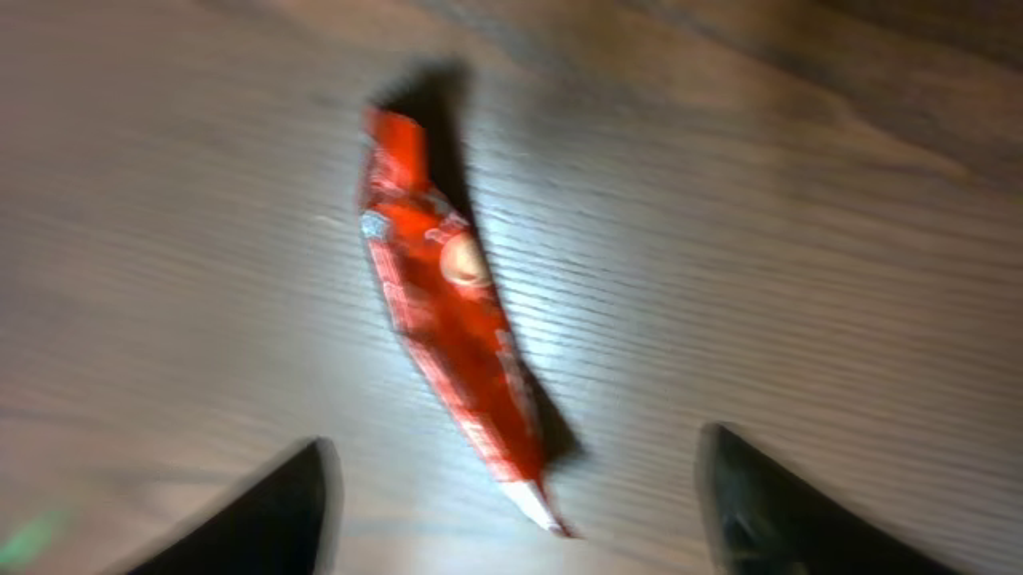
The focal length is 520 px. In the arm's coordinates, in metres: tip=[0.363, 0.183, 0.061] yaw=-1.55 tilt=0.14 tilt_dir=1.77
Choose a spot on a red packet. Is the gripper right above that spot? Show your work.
Red packet: pixel (449, 318)
Where the gripper would land: (541, 296)
Gap right in the picture ≈ -0.025 m
Gap up in the picture ≈ -0.001 m
Picture right, in the arm's axes = (cos(yaw), sin(yaw)) = (cos(-1.55), sin(-1.55)) = (0.021, -1.000)
Picture up, in the arm's axes = (-sin(yaw), cos(yaw)) = (1.000, 0.021)
Move = gap right × picture right + gap up × picture up = -0.025 × (0.021, -1.000) + (-0.001) × (1.000, 0.021) = (-0.002, 0.025) m
Target = tip + move = (0.363, 0.183) + (-0.002, 0.025) = (0.361, 0.208) m
Length of the move = √((-0.002)² + 0.025²) = 0.025 m
Lined up (within 0.02 m)? 0.025 ≥ 0.02, so no
